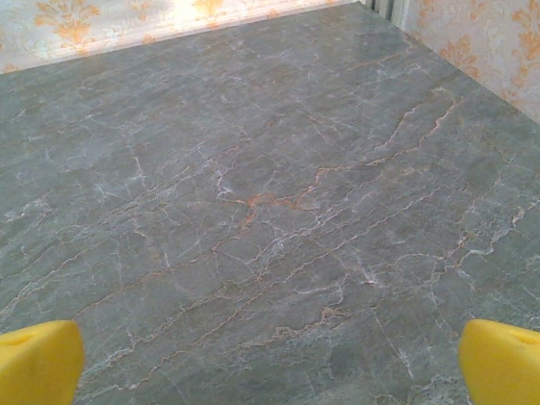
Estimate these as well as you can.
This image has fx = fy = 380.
1. Depth of the point at 350,95 from the viewer?
approx. 29.9 cm
2. In the actual world, the point at 476,170 is how far from the point at 296,116?
approx. 12.8 cm
3. Depth to the point at 262,137, please.
approx. 27.0 cm
4. Depth estimate for the point at 519,56, please.
approx. 31.5 cm
